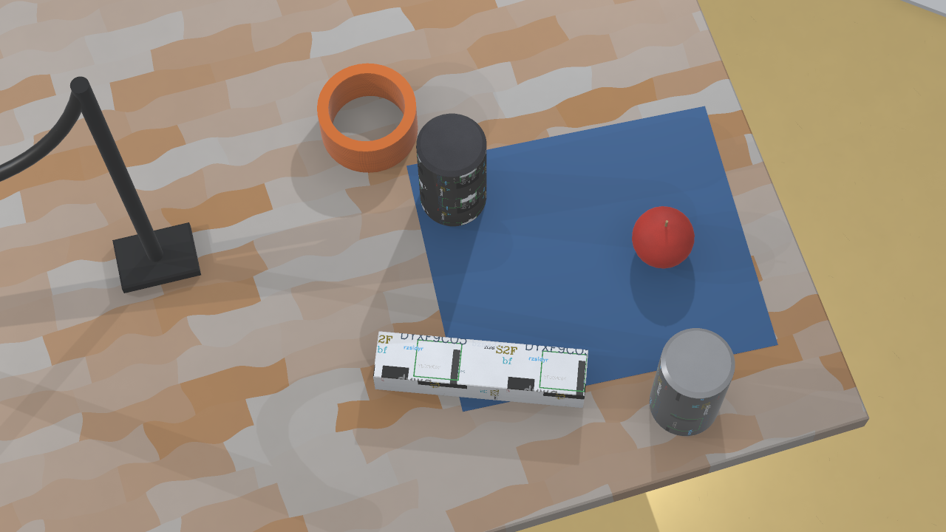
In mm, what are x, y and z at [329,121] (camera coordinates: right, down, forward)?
(-141, -142, 1713)

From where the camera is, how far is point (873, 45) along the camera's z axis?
2870mm

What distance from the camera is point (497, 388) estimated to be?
5.307 ft

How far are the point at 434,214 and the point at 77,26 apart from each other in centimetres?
43.8

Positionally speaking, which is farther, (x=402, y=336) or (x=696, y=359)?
(x=402, y=336)

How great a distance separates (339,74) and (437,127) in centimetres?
15.8

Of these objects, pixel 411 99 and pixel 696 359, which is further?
pixel 411 99

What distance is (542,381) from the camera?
1.618 m

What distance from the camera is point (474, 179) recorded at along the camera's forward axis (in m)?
1.637

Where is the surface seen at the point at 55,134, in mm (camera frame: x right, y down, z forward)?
(-343, -108, 1429)

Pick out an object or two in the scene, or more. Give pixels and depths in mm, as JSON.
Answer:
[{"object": "can", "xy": [452, 169], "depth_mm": 1610}]

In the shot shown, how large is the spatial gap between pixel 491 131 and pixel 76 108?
49.7 cm

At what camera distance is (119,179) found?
152.1 centimetres

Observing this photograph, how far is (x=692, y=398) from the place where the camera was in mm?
1530

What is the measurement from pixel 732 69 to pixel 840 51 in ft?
0.604

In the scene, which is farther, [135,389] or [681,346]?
[135,389]

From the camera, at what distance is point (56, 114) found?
1.772 metres

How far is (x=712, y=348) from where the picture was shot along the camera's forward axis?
1.541 meters
